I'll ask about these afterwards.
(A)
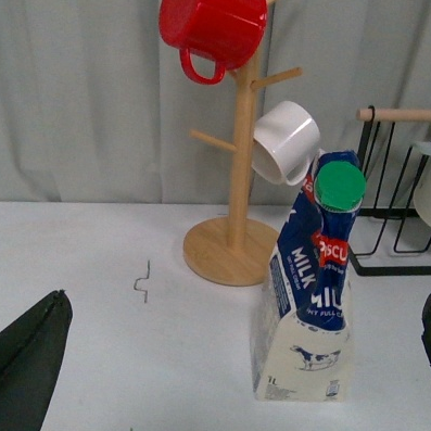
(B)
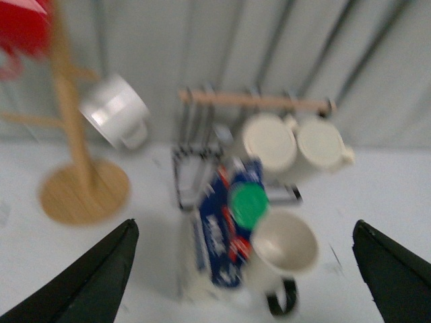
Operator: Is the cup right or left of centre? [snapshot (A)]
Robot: Right
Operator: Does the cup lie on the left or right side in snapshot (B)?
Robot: Left
